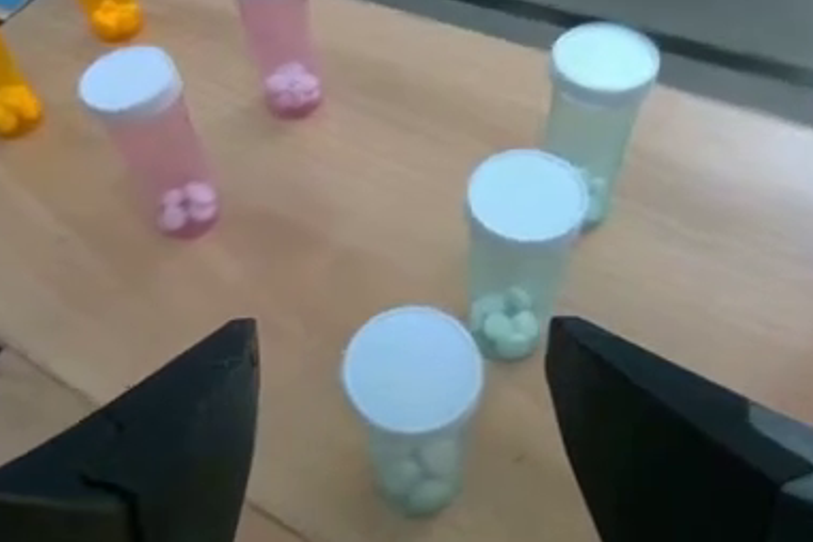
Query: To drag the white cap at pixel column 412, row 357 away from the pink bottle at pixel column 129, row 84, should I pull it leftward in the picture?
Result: No.
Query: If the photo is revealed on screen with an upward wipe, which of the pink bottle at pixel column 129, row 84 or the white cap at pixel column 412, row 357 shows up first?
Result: The white cap.
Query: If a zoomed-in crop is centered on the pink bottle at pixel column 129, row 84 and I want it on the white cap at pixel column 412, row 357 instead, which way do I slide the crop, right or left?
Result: Right.
